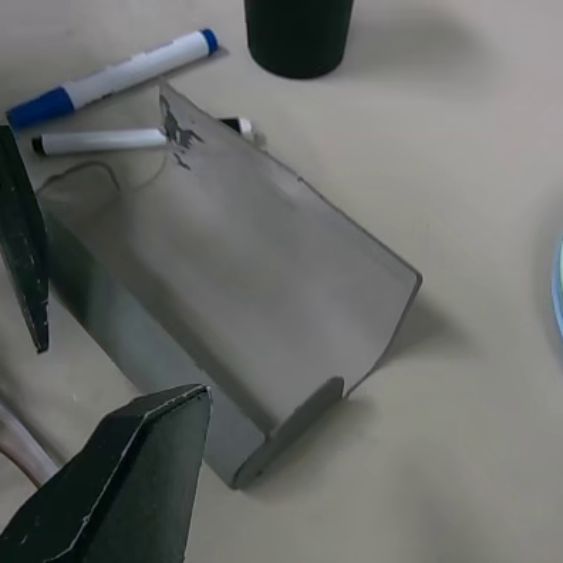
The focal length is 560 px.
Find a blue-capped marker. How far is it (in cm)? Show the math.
Position in the image: (194, 46)
Edges: (10, 121), (215, 36)
Span in pixels = √((215 - 10)² + (121 - 36)²) = 222 px
Real span ≈ 12.7 cm
Distance = focal length × real span / span in pixels = 560 × 12.7 / 222 = 32.0 cm
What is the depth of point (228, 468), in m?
0.20
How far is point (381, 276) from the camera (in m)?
0.23
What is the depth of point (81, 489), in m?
0.07
